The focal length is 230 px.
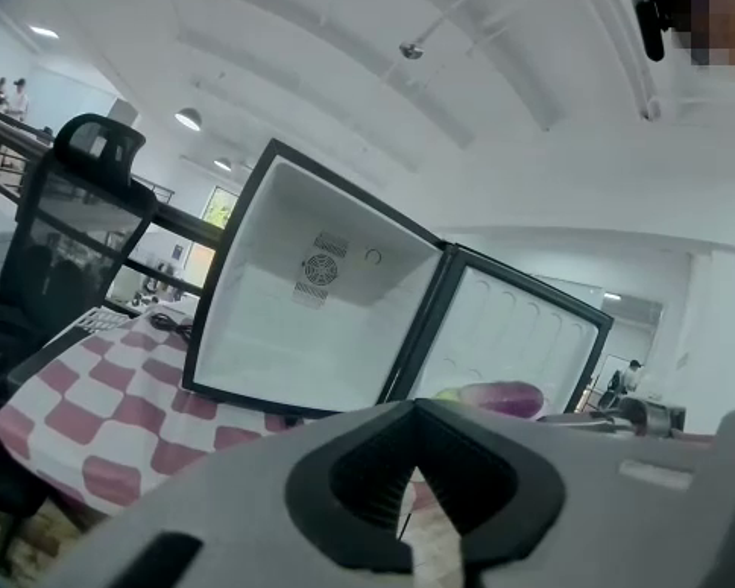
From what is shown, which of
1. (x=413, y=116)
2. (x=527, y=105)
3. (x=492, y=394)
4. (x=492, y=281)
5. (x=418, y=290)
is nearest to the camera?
(x=492, y=394)

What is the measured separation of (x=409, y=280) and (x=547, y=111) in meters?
3.22

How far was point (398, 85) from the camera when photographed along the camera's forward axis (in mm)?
2581

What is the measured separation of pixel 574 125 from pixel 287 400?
3.59 m

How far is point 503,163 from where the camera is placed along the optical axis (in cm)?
250.7

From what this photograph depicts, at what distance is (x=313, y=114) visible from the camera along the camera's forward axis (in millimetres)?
3630

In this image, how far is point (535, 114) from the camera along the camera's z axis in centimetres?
184.8

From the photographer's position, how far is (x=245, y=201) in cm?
36.2

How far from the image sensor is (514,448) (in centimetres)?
5.7

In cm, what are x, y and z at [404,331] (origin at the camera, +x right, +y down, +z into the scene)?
(8.6, 9.0, 52.8)

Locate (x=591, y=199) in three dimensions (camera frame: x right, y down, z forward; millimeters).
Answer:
(2020, -891, 1419)

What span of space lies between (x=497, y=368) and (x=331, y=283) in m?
0.49

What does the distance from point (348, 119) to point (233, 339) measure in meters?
4.32

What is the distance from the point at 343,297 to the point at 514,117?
3.38 meters

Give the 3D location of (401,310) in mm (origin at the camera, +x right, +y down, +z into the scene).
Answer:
(84, 42, 565)

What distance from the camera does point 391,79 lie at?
2.52m

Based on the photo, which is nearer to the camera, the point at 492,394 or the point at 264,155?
the point at 492,394

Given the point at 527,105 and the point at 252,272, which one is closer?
the point at 252,272

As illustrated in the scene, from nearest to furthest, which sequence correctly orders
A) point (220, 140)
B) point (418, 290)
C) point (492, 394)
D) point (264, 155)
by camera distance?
point (492, 394), point (264, 155), point (418, 290), point (220, 140)

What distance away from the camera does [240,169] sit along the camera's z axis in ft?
14.98

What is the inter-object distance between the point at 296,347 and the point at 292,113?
185.44 inches

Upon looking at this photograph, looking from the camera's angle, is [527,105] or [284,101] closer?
[527,105]

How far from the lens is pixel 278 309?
0.63 m
